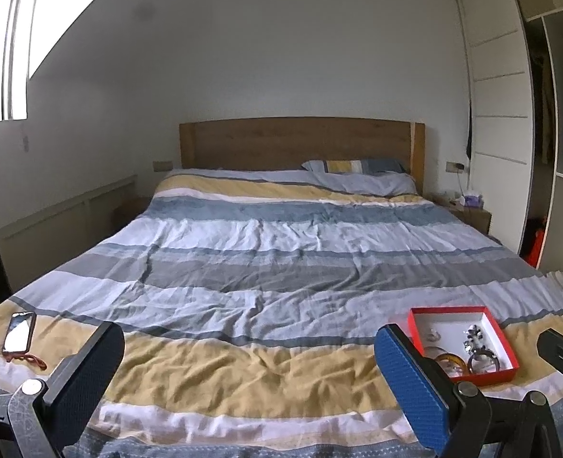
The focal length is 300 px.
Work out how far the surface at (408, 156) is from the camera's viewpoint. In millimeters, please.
2050

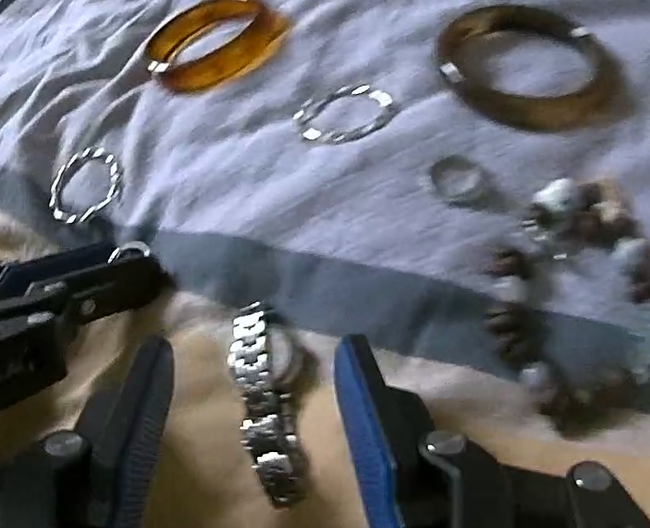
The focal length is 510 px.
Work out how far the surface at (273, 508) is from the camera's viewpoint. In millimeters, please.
119

